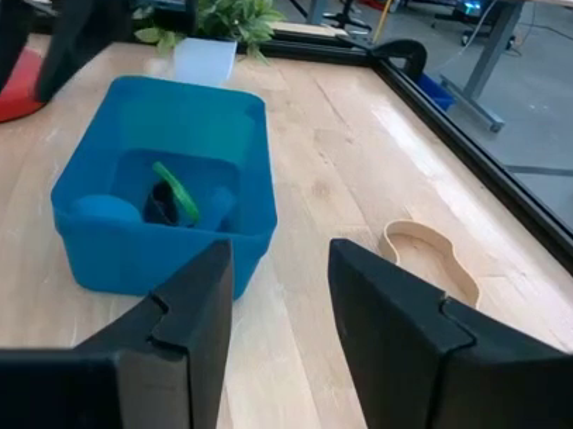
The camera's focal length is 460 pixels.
Gripper aimed at the teal-blue bin at (183,125), within 4 centimetres?

No.

Relative to the gripper, how far over to the left or right is the small potted plant at (237,13)? Roughly is fine.

Left 1 centimetre.

How far ahead, along the approach direction, is the teal-blue bin at (183,125) from the gripper fingers? Roughly is fine.

30 centimetres.

Which one, up or down in the camera frame, makes the tool point straight at the small potted plant at (237,13)?

Up.

